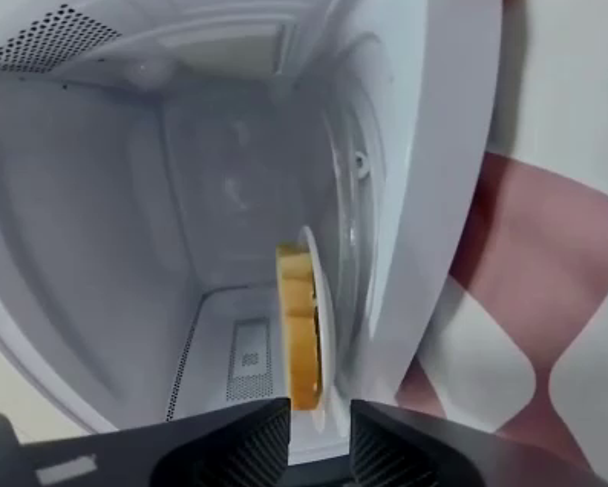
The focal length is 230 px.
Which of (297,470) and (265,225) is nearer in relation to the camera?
(297,470)

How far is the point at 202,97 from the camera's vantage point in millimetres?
261

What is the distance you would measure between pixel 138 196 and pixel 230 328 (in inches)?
8.30

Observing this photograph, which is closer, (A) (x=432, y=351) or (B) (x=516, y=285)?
(B) (x=516, y=285)

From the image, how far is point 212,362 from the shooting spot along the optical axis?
0.254 metres

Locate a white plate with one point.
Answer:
(308, 241)

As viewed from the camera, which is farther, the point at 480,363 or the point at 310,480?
the point at 310,480

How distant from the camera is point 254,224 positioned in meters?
0.336

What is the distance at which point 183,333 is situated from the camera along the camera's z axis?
0.875 ft

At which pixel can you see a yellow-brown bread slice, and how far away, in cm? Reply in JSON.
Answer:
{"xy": [297, 331], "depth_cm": 12.8}

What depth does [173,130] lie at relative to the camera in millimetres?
273

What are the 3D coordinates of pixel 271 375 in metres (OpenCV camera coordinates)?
(-0.042, 0.158, 0.248)

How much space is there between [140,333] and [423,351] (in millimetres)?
244

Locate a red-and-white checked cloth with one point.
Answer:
(555,244)

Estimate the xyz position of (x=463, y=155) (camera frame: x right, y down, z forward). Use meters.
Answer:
(0.051, -0.031, 0.067)

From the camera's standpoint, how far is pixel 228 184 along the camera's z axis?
31.2 cm

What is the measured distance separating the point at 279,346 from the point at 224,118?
30.0cm

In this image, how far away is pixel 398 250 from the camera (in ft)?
0.267

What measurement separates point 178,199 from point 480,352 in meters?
0.361

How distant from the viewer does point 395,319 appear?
97 millimetres
